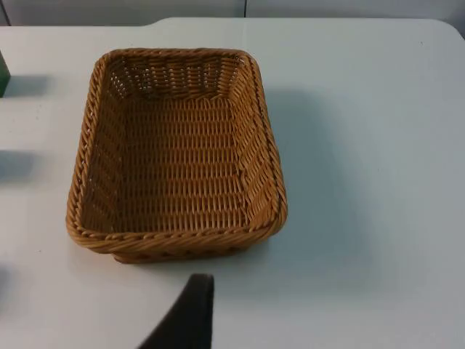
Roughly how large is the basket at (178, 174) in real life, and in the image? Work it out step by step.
Actual size: about 19.7 cm
Opposite edges: (77, 155), (278, 155)
Size in the image = 278 - 77 = 201 px
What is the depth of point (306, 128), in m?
0.574
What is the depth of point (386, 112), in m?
0.601
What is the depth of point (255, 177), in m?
0.467
